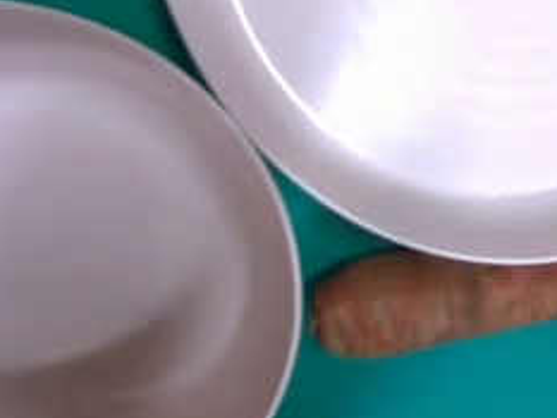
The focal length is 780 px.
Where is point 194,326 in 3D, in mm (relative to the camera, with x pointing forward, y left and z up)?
(219, 21, -32)

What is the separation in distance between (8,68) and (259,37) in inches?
2.25

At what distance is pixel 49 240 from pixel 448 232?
0.339 feet

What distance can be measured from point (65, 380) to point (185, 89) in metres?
0.094

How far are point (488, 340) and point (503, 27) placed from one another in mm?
90

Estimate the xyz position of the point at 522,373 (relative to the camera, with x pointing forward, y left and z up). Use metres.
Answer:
(0.227, -0.074, -0.050)

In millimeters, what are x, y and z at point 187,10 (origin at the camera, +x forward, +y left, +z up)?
(194, 19, 45)

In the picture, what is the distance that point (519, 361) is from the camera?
226mm

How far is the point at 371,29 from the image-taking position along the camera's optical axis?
211mm

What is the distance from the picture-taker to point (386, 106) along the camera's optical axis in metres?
0.212

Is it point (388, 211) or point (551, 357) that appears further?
point (551, 357)

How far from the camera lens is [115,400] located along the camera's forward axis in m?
0.221

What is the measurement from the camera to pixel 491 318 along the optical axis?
200 millimetres

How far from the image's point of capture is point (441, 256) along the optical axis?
0.661ft

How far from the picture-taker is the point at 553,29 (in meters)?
0.212

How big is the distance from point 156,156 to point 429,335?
0.275ft

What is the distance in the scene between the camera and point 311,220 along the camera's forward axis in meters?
0.220

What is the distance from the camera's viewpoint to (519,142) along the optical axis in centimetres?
21.4

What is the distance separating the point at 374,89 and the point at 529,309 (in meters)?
0.073
